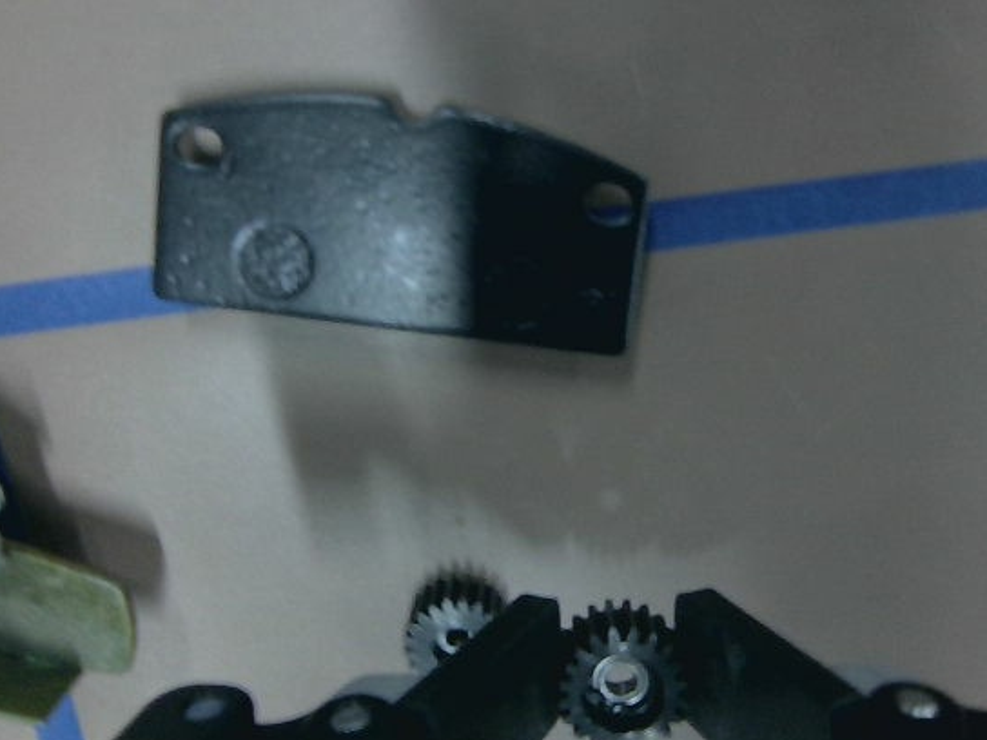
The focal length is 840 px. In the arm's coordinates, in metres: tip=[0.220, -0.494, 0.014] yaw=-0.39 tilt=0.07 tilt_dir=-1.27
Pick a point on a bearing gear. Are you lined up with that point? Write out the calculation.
Bearing gear: pixel (456, 606)
Going straight down, the gripper lands at: (612, 622)
Offset right in the image ≈ -0.031 m
Offset up in the image ≈ -0.003 m
Image right, in the arm's axes = (cos(yaw), sin(yaw)) = (cos(-0.39), sin(-0.39)) = (0.925, -0.380)
Image up, in the arm's axes = (-sin(yaw), cos(yaw)) = (0.380, 0.925)
Move = offset right × image right + offset up × image up = -0.031 × (0.925, -0.380) + (-0.003) × (0.380, 0.925) = (-0.030, 0.009) m
New position = tip + move = (0.220, -0.494) + (-0.030, 0.009) = (0.190, -0.485) m
Length of the move = √((-0.030)² + 0.009²) = 0.031 m
Lined up (within 0.02 m)? 0.031 ≥ 0.02, so no
